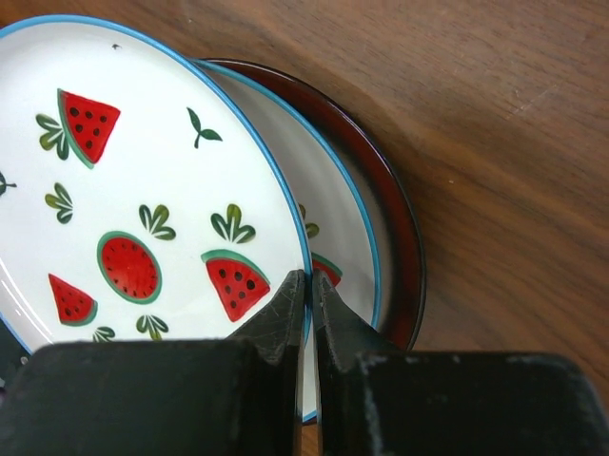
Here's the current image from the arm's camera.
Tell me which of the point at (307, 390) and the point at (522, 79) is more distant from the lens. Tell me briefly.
The point at (307, 390) lies farther out.
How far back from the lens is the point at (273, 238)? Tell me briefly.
It's about 157 mm away.
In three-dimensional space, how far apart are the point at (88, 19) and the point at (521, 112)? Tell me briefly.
About 172 mm, straight-line.
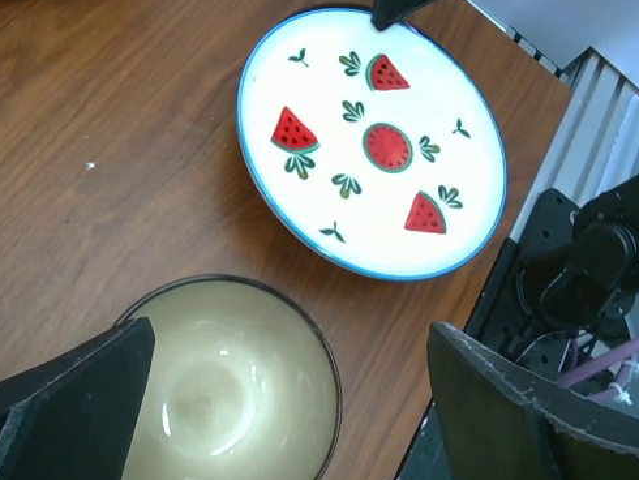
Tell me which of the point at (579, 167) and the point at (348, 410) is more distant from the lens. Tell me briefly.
The point at (579, 167) lies farther out.
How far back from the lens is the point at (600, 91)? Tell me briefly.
It's about 535 mm away.
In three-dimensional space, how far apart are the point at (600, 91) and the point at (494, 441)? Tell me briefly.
About 547 mm, straight-line.
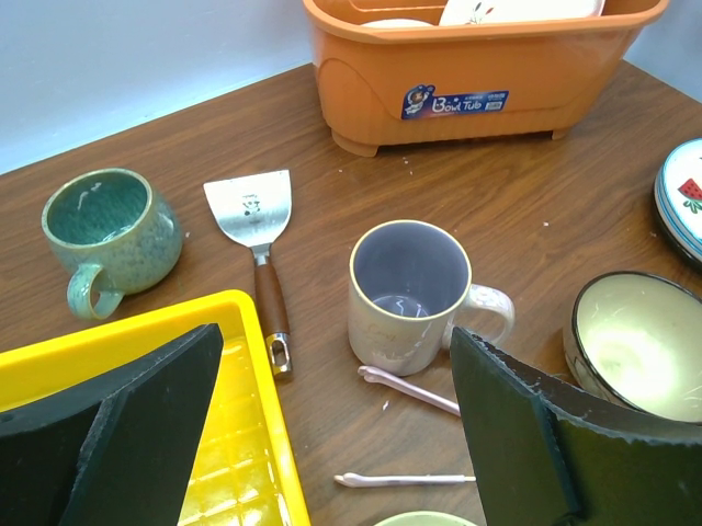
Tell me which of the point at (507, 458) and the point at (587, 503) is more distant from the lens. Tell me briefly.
The point at (507, 458) lies farther out.
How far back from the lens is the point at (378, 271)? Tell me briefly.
It's about 363 mm away.
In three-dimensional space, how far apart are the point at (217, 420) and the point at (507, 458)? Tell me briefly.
About 306 mm, straight-line.
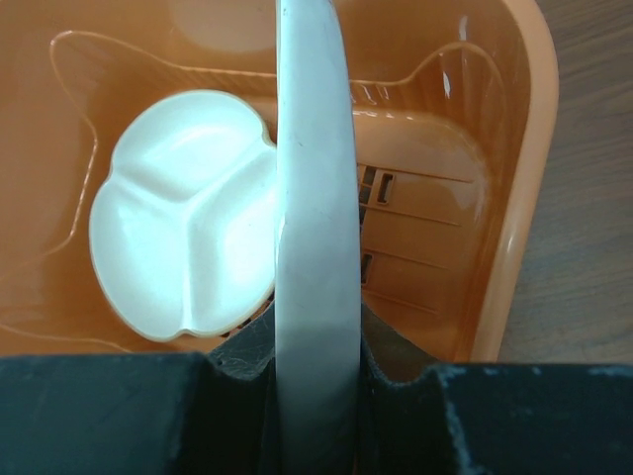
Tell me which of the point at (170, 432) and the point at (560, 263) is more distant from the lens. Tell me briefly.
The point at (560, 263) lies farther out.
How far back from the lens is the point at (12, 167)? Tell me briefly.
It's about 310 mm away.
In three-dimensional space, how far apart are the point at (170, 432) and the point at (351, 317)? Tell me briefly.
About 48 mm, straight-line.
